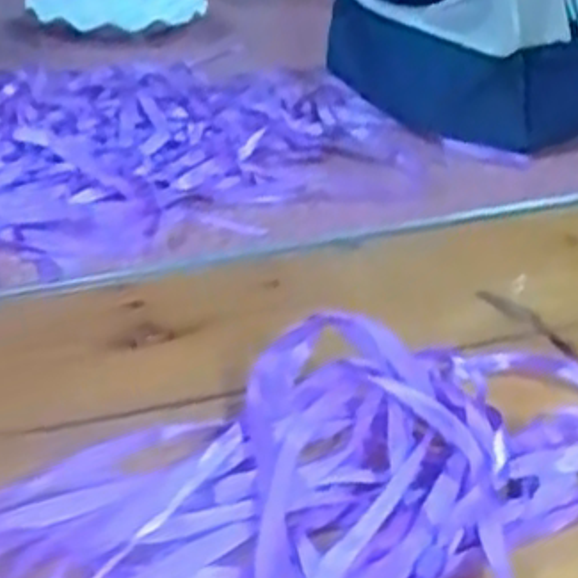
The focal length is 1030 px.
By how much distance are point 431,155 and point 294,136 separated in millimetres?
102

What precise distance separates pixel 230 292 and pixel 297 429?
0.498ft

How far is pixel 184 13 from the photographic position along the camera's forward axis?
3.464ft

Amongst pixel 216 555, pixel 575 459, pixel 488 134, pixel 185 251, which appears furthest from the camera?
pixel 488 134

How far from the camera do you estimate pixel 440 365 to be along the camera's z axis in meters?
0.51

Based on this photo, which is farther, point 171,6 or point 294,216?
point 171,6

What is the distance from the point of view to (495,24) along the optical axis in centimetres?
77.5

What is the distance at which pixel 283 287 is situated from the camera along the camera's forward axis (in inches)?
24.15

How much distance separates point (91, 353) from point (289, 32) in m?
0.64

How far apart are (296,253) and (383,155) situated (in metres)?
0.16

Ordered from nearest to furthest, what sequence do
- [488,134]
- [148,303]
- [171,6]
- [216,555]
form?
[216,555], [148,303], [488,134], [171,6]

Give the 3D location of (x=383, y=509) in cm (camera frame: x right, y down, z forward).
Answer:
(3.7, 8.7, 41.0)

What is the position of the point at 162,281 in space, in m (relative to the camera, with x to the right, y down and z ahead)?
(-0.073, -0.004, 0.596)

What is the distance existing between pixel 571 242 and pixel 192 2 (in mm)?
548

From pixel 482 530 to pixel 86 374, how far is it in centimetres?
20.4

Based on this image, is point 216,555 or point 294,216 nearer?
point 216,555

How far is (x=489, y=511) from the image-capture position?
42.2cm

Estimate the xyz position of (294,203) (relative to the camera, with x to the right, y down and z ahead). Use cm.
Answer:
(0.3, -5.7, 69.0)

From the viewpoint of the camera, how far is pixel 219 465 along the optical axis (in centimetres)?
43.3

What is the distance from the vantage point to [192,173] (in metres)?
0.70

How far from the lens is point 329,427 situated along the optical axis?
46.8 centimetres

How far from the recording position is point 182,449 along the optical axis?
0.45m
